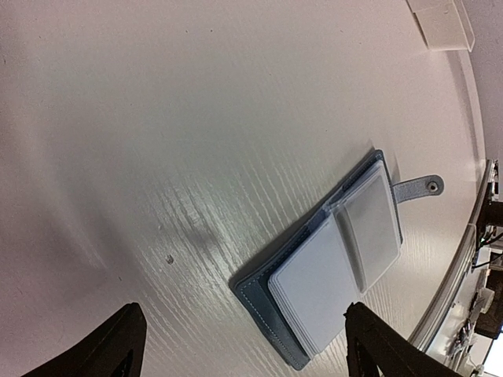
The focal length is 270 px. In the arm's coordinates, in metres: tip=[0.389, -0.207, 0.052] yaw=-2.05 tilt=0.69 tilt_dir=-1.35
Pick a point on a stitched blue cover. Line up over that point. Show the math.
Stitched blue cover: at (248, 284)
Spot straight below the gripper: (197, 284)
Offset right in the image ≈ 0.026 m
Offset up in the image ≈ -0.003 m
Image right, in the arm's axes = (cos(yaw), sin(yaw)) = (cos(-2.05), sin(-2.05)) = (-0.461, -0.887)
Image up, in the arm's axes = (-sin(yaw), cos(yaw)) = (0.887, -0.461)
Move = offset right × image right + offset up × image up = 0.026 × (-0.461, -0.887) + (-0.003) × (0.887, -0.461) = (-0.015, -0.022) m
Target = tip + move = (0.389, -0.207) + (-0.015, -0.022) = (0.374, -0.229) m
Length of the move = √((-0.015)² + (-0.022)²) = 0.027 m
Already lined up (within 0.02 m)? 0.027 ≥ 0.02, so no
